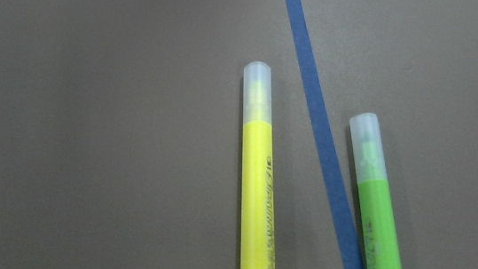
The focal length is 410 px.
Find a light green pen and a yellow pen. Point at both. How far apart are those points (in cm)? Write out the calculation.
Light green pen: pixel (378, 224), depth ≈ 20.1 cm
Yellow pen: pixel (258, 230), depth ≈ 19.3 cm
Offset in the image plane ≈ 5.8 cm
Depth offset = 20.1 − 19.3 = 0.8 cm
Distance = √(offset in the image plane² + depth offset²) = √(5.8² + 0.8²) = 5.9 cm
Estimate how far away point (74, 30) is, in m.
0.246
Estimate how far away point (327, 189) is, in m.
0.214
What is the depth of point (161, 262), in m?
0.192
